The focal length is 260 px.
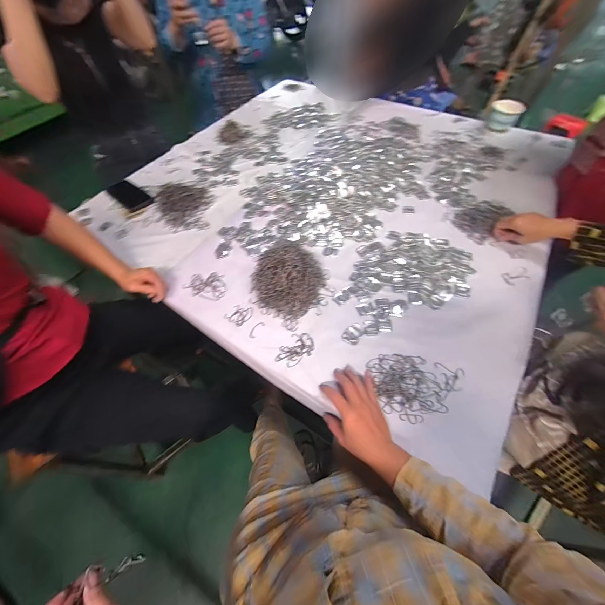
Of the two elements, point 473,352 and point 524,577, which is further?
point 473,352

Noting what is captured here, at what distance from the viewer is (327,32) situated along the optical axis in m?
1.340

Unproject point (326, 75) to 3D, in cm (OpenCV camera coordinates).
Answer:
(13.5, -125.3, 146.3)

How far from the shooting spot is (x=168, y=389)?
0.849m

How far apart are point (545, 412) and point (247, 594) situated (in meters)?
0.613

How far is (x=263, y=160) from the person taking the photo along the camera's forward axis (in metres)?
0.919

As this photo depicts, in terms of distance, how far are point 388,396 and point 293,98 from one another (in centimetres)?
132.5

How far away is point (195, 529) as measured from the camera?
39.52 inches

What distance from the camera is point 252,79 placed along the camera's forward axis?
1322 mm

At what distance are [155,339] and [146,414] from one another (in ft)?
1.177

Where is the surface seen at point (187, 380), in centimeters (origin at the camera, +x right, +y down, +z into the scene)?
(-51.1, 34.8, 117.5)

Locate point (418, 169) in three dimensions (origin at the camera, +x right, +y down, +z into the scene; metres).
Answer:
(0.380, -0.434, 0.865)

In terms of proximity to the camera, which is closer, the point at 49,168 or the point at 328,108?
the point at 328,108

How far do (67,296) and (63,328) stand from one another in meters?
0.079

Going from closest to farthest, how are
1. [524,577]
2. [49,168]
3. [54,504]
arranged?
1. [524,577]
2. [54,504]
3. [49,168]

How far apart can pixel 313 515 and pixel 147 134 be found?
1345 mm

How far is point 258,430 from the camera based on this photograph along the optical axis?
83.6cm

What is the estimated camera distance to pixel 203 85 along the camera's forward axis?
1.250m

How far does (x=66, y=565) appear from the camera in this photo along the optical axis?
103.0 centimetres

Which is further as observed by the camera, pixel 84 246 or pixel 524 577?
pixel 84 246

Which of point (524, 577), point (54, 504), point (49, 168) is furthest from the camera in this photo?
point (49, 168)

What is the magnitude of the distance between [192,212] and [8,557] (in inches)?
55.43

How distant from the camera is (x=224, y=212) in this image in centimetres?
77.5
